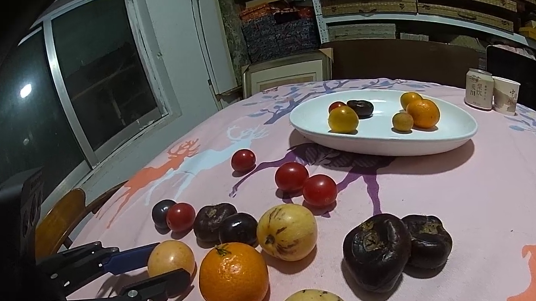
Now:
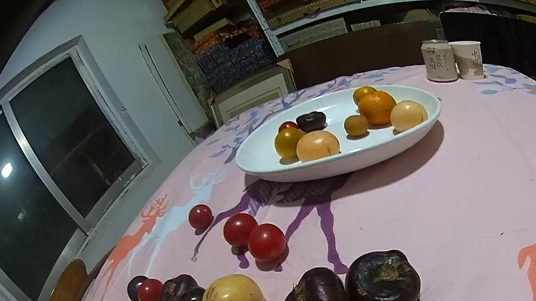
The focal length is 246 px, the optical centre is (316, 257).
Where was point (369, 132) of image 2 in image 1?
[412, 131]
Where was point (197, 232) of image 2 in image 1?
[235, 174]
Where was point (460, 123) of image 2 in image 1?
[488, 145]
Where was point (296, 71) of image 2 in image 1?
[336, 61]
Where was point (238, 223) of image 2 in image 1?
[291, 170]
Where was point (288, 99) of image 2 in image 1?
[330, 84]
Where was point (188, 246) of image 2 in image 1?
[225, 183]
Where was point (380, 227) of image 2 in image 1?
[419, 203]
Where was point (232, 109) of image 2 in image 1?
[264, 81]
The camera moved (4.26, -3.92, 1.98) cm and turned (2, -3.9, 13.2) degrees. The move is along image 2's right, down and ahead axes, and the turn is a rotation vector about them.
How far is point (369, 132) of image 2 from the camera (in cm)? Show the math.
Match in image 1: (412, 131)
Lens distortion: too large to triangulate
Depth by eye ≈ 25.6 cm
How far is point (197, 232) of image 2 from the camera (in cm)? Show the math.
Match in image 1: (235, 174)
Lens distortion: too large to triangulate
Depth by eye ≈ 26.9 cm
